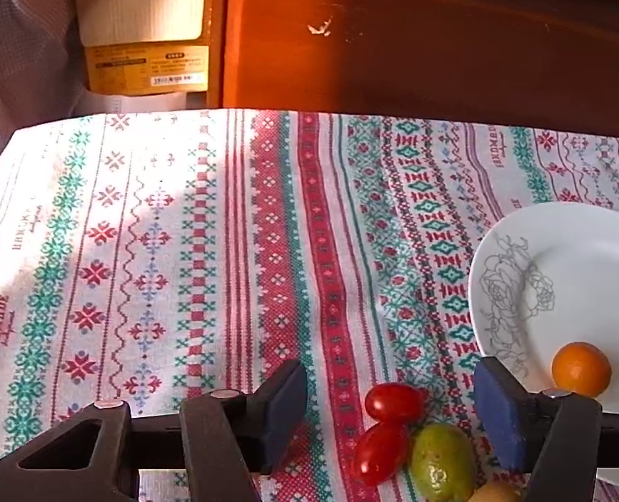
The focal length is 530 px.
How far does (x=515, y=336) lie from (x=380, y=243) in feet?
0.303

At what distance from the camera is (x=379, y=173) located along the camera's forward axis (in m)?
0.340

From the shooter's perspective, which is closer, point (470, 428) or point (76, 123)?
point (470, 428)

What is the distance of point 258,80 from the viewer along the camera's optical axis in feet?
1.172

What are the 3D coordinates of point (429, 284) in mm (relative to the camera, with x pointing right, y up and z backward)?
(64, -18, -282)

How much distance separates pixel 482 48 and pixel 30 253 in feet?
1.044

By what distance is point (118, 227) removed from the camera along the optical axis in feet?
0.953

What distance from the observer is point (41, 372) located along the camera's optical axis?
22.3cm

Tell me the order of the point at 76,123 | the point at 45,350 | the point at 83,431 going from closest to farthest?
the point at 83,431 → the point at 45,350 → the point at 76,123

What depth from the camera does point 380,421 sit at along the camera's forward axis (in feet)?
0.723

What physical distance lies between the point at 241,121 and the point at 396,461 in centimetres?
22.9

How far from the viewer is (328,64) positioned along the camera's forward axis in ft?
1.146

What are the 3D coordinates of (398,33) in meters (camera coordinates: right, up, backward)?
(0.056, 0.145, -0.332)

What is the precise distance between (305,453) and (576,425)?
0.157 m

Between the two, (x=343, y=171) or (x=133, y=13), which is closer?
(x=343, y=171)

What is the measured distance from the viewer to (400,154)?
0.356 metres

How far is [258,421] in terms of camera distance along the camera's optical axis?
3.98 inches

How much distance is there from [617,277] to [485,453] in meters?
0.159

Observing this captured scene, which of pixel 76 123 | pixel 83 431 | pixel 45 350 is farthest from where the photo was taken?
pixel 76 123

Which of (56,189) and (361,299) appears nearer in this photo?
(361,299)

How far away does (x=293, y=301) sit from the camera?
10.50 inches

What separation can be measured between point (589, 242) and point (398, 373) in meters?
0.167

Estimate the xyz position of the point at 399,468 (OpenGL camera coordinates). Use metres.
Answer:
(0.036, -0.092, -0.210)
